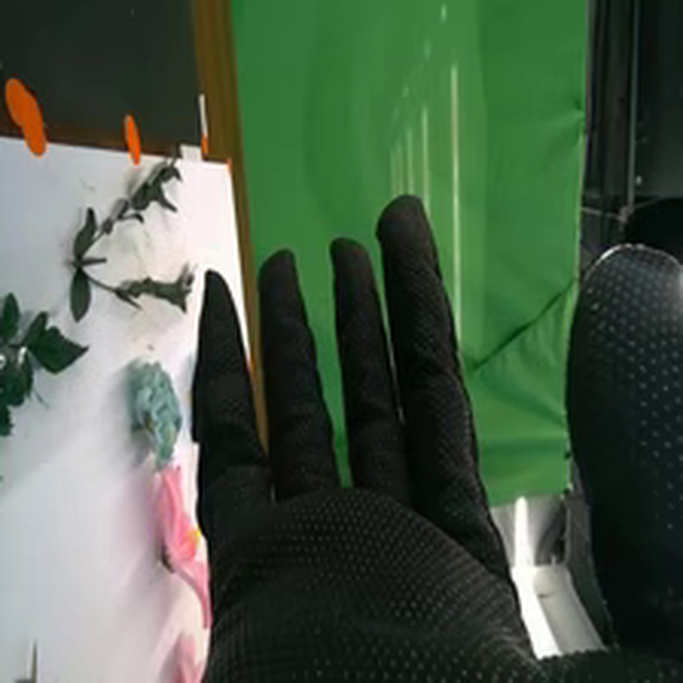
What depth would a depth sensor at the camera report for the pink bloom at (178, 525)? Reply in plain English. About 27.1 cm from the camera.
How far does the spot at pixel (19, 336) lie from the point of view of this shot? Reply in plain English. Maybe 17.0 cm.
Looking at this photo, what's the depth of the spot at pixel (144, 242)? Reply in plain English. It's 27.1 cm away.
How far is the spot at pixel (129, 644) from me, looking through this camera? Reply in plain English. Looks like 22.8 cm.
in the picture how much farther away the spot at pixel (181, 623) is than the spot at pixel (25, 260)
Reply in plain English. That's about 10.9 cm.
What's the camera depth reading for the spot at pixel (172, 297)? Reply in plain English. Somewhere near 30.4 cm.
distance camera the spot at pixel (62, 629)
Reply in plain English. 18.4 cm.
